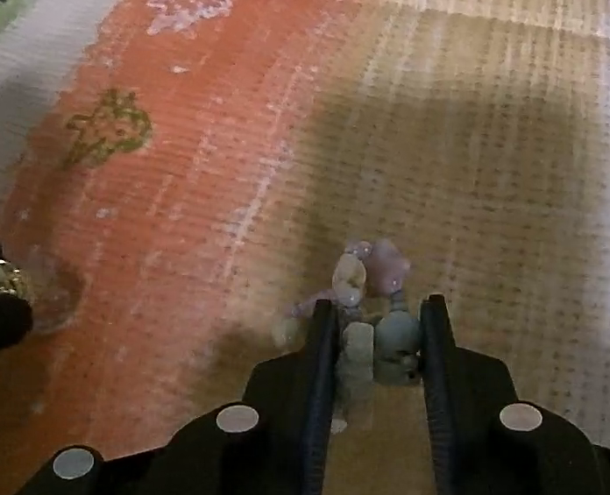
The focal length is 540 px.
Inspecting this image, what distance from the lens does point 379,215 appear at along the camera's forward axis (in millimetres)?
153

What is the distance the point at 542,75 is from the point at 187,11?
14.6 cm

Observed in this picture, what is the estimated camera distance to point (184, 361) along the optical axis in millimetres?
148

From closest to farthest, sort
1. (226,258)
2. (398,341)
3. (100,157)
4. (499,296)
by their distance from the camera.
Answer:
1. (398,341)
2. (499,296)
3. (226,258)
4. (100,157)

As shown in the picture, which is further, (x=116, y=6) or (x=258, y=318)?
(x=116, y=6)

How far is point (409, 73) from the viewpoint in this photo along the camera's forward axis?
17.2 centimetres

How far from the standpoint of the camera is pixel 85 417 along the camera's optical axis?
14.7 cm

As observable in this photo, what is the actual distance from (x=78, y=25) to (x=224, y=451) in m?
0.22

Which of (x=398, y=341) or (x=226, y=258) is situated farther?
(x=226, y=258)

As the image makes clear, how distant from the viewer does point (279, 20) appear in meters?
0.20

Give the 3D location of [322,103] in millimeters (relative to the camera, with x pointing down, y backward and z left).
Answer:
(-47, -174, -5)

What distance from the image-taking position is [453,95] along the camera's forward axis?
165 millimetres

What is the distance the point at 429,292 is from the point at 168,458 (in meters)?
0.09

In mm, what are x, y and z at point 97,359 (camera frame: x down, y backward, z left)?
(35, -154, 64)

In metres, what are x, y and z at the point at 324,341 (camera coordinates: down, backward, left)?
(0.018, -0.105, -0.004)

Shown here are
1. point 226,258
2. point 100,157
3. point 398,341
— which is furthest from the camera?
point 100,157

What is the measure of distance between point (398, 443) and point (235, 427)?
0.198 feet

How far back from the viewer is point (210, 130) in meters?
0.18

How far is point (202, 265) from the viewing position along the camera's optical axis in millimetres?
159

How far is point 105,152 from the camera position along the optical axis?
0.19 meters

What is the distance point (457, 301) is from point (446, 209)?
0.03 metres

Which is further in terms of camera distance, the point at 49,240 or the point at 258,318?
the point at 49,240

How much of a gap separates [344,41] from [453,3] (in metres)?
0.04
